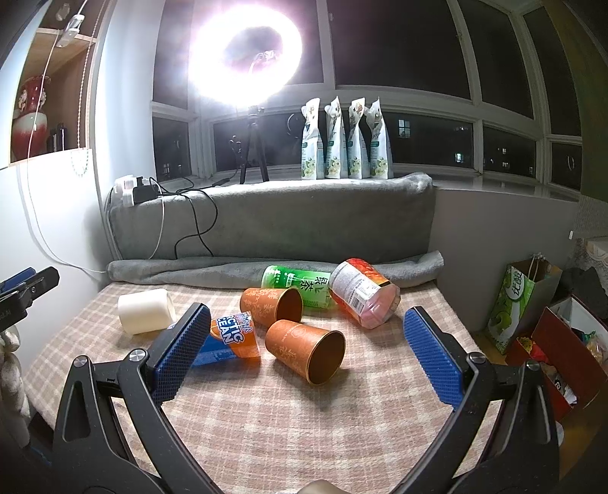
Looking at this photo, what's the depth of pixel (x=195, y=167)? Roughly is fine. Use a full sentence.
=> Seen from the camera, pixel (x=195, y=167) lies at a depth of 114cm.
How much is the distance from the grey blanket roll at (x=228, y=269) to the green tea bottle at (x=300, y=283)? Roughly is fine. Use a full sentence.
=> The estimated distance from the green tea bottle at (x=300, y=283) to the grey blanket roll at (x=228, y=269) is 17cm.
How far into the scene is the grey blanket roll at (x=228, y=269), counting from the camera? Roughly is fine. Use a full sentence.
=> The z-distance from the camera to the grey blanket roll at (x=228, y=269) is 46cm.
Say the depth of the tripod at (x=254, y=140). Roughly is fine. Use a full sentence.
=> The camera sees the tripod at (x=254, y=140) at a depth of 51cm.
